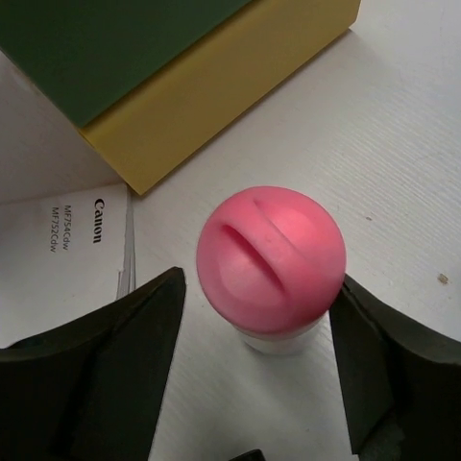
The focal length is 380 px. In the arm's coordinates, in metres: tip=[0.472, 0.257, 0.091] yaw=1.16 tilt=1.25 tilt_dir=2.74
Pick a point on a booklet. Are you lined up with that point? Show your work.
Booklet: at (47, 261)
Going straight down, the gripper lands at: (255, 278)
Offset right in the image ≈ -0.132 m
Offset up in the image ≈ 0.027 m
Image right, in the arm's axes = (cos(yaw), sin(yaw)) = (cos(1.16), sin(1.16)) = (0.399, 0.917)
Image up, in the arm's axes = (-sin(yaw), cos(yaw)) = (-0.917, 0.399)
Move = offset right × image right + offset up × image up = -0.132 × (0.399, 0.917) + 0.027 × (-0.917, 0.399) = (-0.077, -0.110) m
Goal = tip + move = (0.472, 0.257) + (-0.077, -0.110) = (0.395, 0.147) m
Distance to move = √((-0.077)² + (-0.110)²) = 0.134 m
Lined up (within 0.02 m)? 0.134 ≥ 0.02, so no
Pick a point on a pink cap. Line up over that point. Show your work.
Pink cap: at (272, 250)
Going straight down, the gripper lands at: (255, 278)
Offset right in the image ≈ 0.009 m
Offset up in the image ≈ -0.007 m (as if seen from straight overhead; perspective puts the point's pixel above the landing spot)
Image right, in the arm's axes = (cos(yaw), sin(yaw)) = (cos(1.16), sin(1.16)) = (0.399, 0.917)
Image up, in the arm's axes = (-sin(yaw), cos(yaw)) = (-0.917, 0.399)
Move = offset right × image right + offset up × image up = 0.009 × (0.399, 0.917) + (-0.007) × (-0.917, 0.399) = (0.010, 0.005) m
Goal = tip + move = (0.472, 0.257) + (0.010, 0.005) = (0.482, 0.262) m
Distance to move = √(0.010² + 0.005²) = 0.011 m
Already lined up (within 0.02 m)? 0.011 < 0.02, so yes
